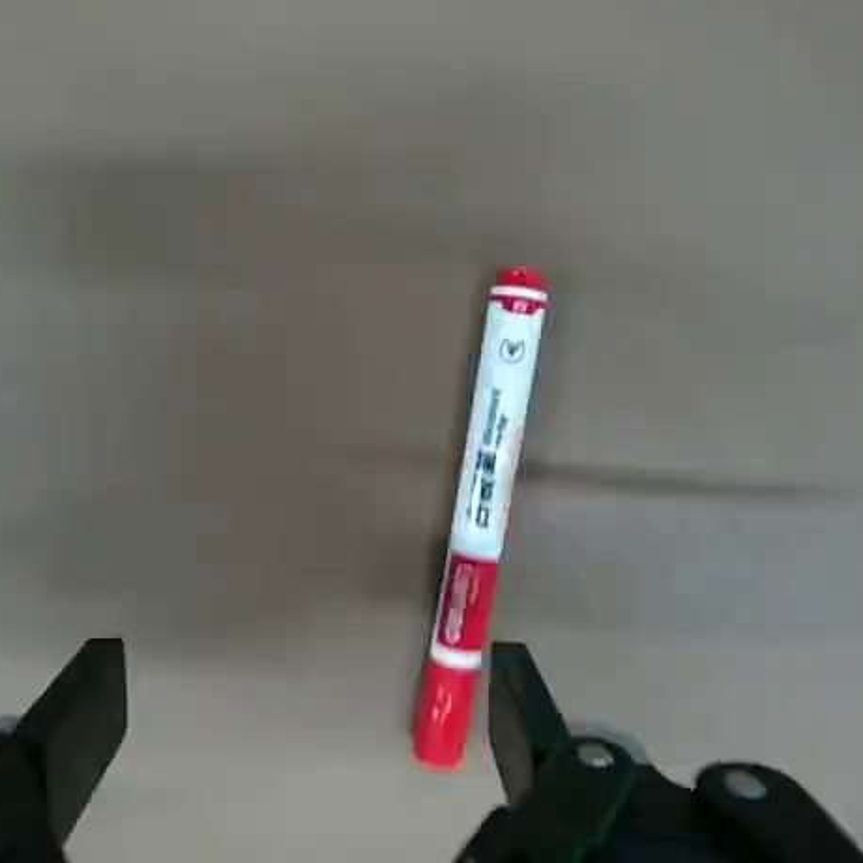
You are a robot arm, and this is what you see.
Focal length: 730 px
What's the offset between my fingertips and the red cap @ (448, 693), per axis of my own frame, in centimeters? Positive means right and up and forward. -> [3.5, -3.1, 4.5]
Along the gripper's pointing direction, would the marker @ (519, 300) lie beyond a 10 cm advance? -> no
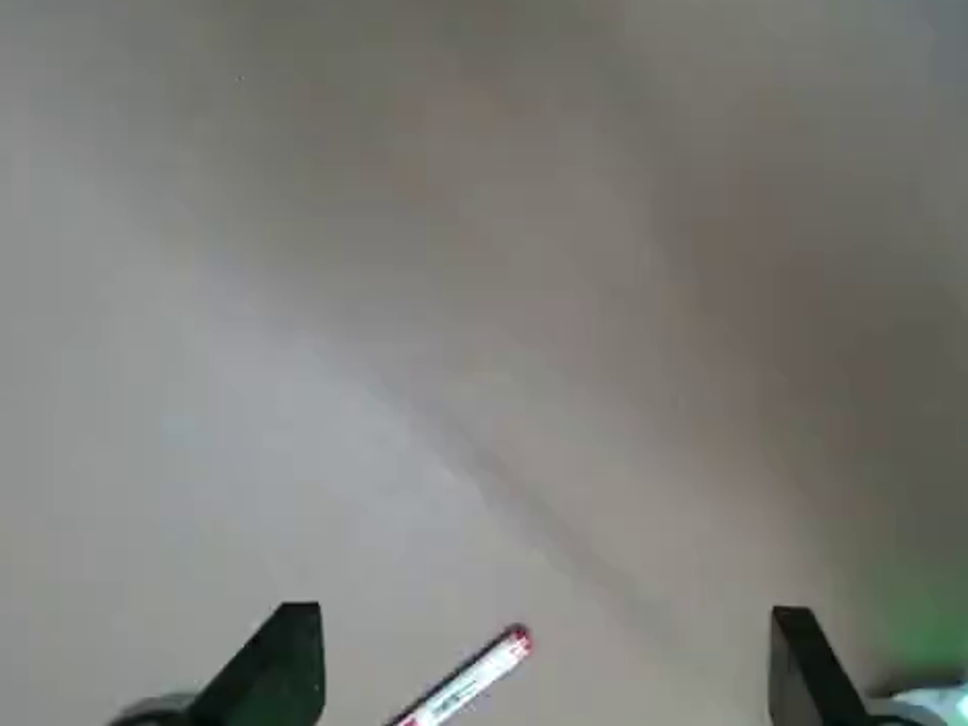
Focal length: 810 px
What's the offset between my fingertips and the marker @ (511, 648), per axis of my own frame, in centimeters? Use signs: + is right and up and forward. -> [-4.8, -16.5, 31.1]
